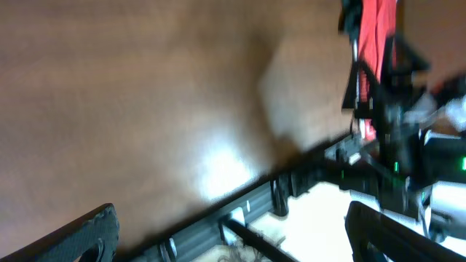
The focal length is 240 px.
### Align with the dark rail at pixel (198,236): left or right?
Looks like left.

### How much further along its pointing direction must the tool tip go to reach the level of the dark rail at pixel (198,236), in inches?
8.1 in or so.

